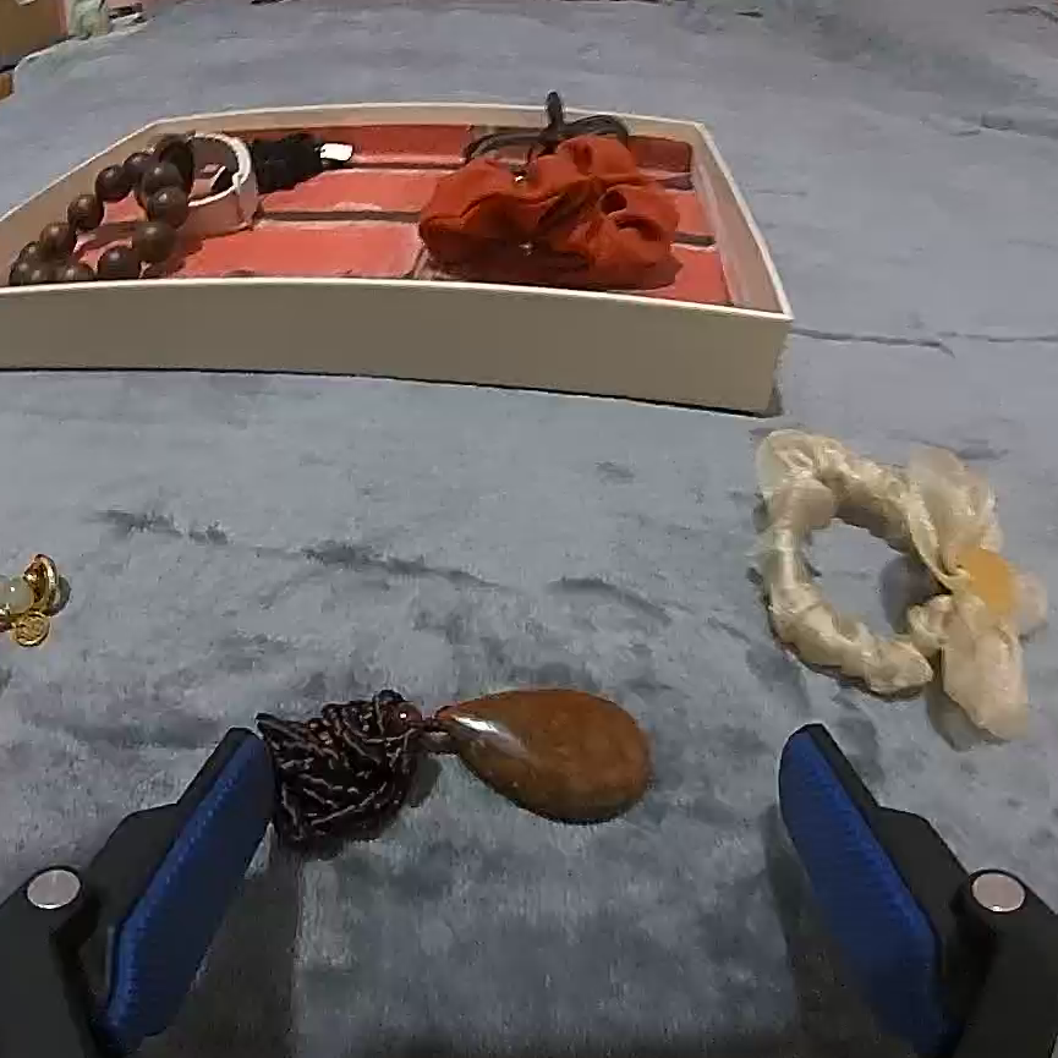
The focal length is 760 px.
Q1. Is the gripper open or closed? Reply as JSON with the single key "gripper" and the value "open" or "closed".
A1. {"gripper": "open"}

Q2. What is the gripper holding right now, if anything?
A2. Nothing

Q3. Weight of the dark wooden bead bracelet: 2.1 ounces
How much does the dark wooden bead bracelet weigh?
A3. 2.1 ounces

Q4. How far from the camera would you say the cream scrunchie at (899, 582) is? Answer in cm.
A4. 18.0 cm.

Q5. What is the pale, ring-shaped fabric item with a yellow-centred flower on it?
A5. A hair scrunchie

